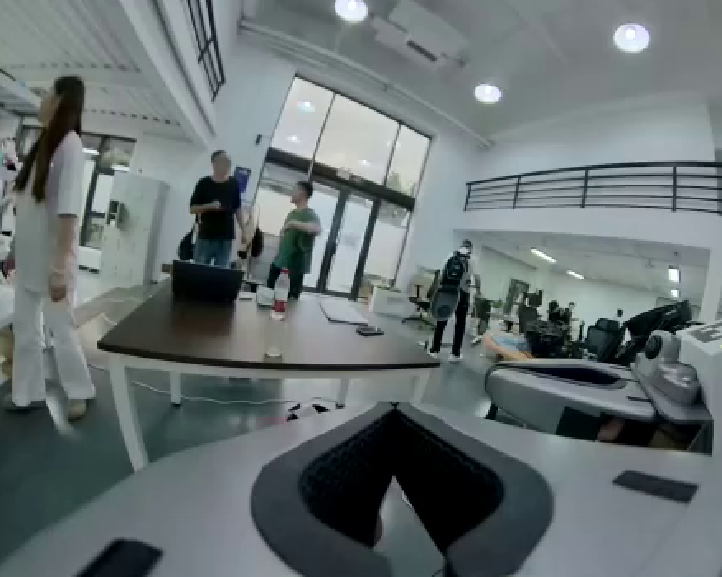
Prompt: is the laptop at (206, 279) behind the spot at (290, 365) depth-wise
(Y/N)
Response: Y

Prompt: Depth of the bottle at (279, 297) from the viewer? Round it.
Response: Roughly 109 centimetres

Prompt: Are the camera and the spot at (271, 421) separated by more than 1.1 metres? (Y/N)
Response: Y

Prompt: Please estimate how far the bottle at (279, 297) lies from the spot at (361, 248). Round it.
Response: Roughly 451 centimetres

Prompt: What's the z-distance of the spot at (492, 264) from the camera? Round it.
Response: Roughly 585 centimetres

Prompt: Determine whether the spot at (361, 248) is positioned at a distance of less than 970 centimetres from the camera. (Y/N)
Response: Y

